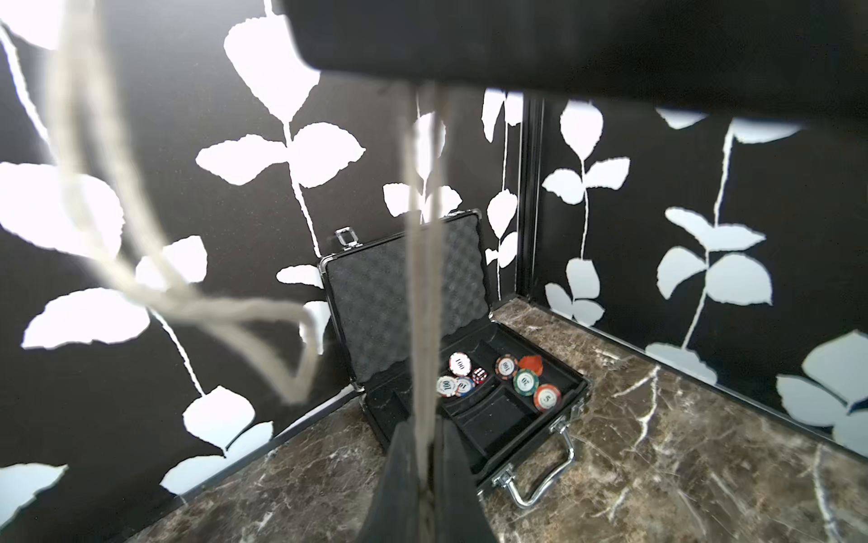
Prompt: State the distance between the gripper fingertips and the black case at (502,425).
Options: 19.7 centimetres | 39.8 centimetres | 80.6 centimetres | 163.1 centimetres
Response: 39.8 centimetres

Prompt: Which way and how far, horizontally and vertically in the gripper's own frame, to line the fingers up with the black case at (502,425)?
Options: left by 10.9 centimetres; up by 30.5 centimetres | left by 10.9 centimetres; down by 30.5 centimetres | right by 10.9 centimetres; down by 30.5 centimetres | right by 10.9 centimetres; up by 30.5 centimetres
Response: right by 10.9 centimetres; down by 30.5 centimetres

